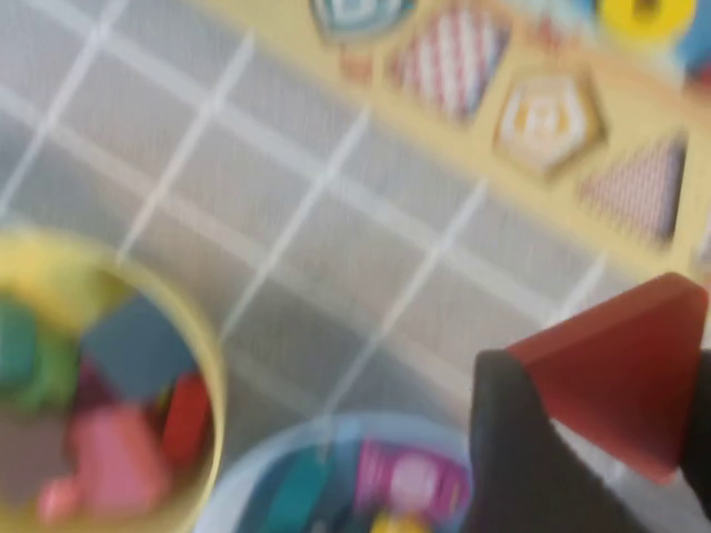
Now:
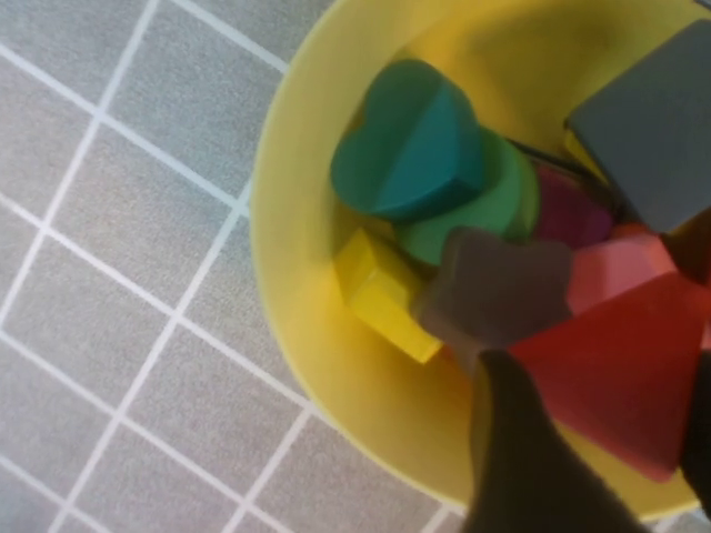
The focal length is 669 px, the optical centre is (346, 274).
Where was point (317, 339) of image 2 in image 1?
out of view
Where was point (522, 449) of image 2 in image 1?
on the gripper
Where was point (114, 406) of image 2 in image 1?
out of view
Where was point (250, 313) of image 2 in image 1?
out of view
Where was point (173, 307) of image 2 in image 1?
out of view
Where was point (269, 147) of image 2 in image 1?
out of view
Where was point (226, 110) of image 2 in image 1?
out of view
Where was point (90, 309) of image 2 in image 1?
out of view
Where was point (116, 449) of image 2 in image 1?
out of view
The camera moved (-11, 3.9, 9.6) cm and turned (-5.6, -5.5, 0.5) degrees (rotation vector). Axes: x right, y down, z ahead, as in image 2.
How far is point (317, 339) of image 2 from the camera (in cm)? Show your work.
In image 1: out of view, so can't triangulate
Depth ≈ 14.7 cm
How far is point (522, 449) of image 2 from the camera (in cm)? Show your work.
In image 1: it moves with the camera, so can't triangulate
Depth ≈ 8.1 cm
